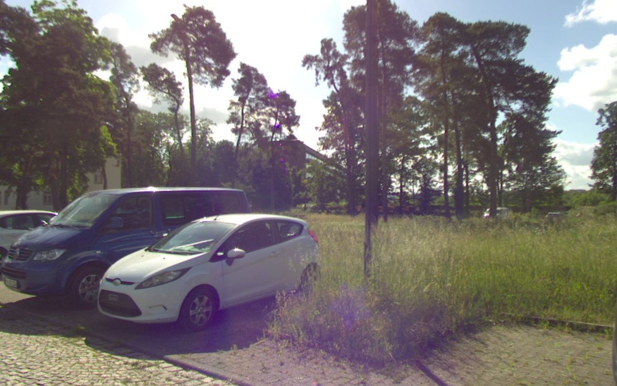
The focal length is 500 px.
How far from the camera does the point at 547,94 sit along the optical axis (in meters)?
42.7

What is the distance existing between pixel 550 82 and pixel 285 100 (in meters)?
35.8

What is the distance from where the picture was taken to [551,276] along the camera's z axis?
819cm

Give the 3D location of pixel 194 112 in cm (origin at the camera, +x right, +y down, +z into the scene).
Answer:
(-921, -630, 4009)

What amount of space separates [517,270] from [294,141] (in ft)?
196

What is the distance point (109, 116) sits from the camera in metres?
33.3

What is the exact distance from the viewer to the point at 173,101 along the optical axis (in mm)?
59821

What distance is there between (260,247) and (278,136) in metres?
59.1

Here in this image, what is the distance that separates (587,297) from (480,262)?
1.55m

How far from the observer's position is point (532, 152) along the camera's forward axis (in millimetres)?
44909

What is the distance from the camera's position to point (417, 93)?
195ft

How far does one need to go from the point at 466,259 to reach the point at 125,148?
64.8m

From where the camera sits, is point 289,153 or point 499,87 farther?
point 289,153

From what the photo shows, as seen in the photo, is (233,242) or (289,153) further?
(289,153)

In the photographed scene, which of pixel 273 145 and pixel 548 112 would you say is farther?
pixel 273 145

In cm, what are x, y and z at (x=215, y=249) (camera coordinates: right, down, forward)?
(-128, 76, 688)

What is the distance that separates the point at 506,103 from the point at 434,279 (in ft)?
147

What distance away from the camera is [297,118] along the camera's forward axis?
68.8 metres

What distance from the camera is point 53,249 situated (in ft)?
24.5

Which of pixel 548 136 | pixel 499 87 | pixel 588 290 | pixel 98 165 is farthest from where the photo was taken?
pixel 499 87

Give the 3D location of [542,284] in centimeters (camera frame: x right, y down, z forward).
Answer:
(355, 134, 780)

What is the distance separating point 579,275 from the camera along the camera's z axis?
8256 millimetres

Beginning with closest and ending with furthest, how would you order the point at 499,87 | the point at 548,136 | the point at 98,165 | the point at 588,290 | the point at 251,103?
the point at 588,290 < the point at 98,165 < the point at 548,136 < the point at 499,87 < the point at 251,103
